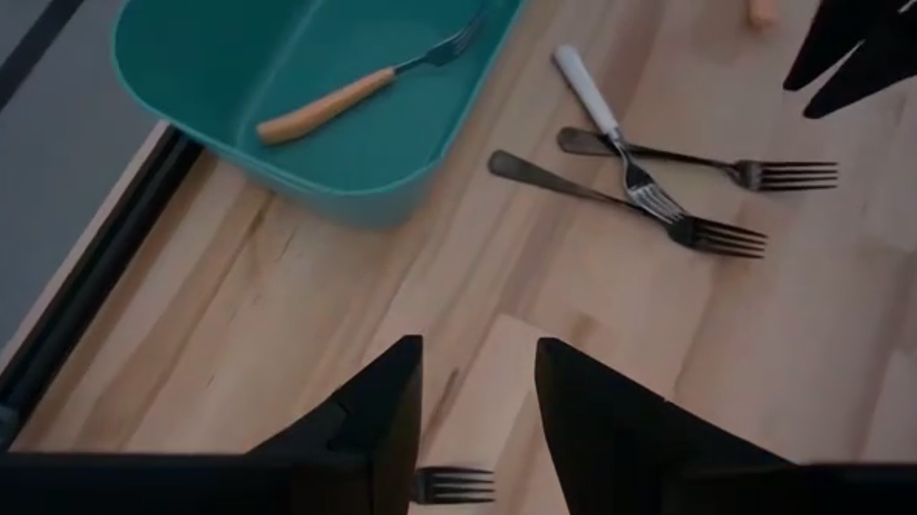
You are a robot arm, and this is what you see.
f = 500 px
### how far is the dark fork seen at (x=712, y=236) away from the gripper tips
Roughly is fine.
13 inches.

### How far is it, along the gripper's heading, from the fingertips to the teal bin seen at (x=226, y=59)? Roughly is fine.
11 inches.

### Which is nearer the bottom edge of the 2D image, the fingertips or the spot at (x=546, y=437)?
The spot at (x=546, y=437).

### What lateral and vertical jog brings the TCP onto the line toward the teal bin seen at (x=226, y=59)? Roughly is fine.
6 inches to the left / 3 inches up.

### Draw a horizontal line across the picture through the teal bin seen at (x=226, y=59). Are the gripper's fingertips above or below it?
Below.

